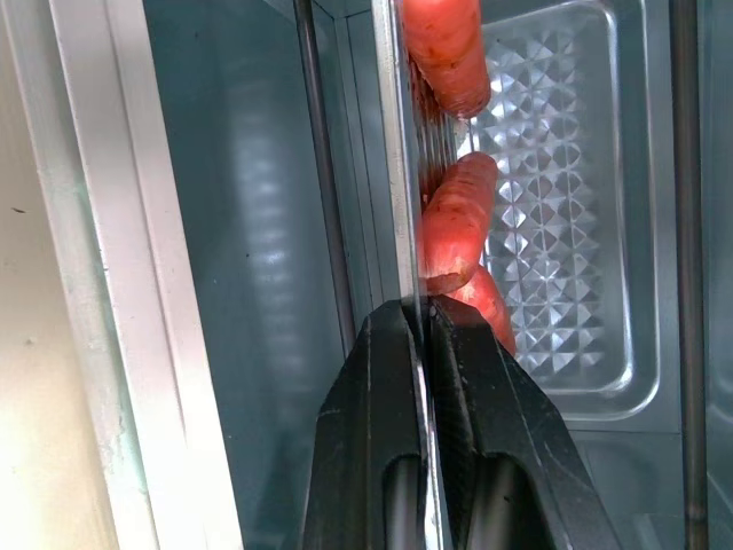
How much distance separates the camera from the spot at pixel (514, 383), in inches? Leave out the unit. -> 2.6
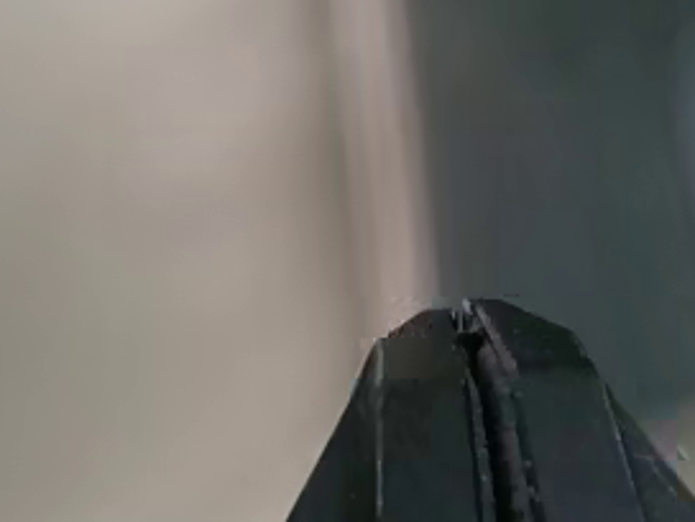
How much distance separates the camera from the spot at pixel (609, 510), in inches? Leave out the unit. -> 2.5
